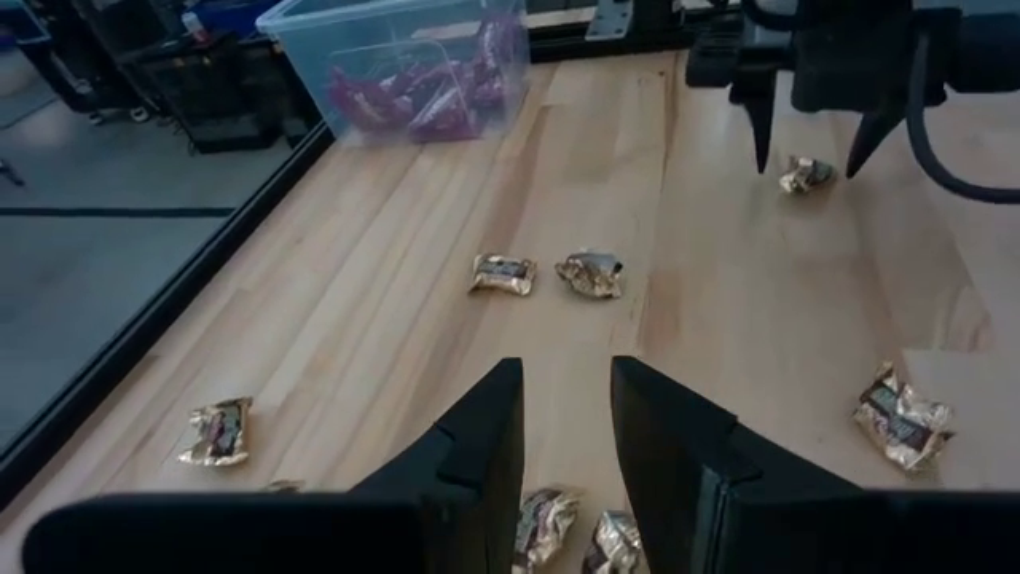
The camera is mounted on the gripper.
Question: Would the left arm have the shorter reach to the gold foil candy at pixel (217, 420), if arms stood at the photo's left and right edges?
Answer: Yes.

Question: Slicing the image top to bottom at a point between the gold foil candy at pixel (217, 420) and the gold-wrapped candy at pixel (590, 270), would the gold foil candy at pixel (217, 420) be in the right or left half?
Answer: Left.

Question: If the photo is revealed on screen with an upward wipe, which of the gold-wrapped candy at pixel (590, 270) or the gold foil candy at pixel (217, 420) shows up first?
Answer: The gold foil candy.

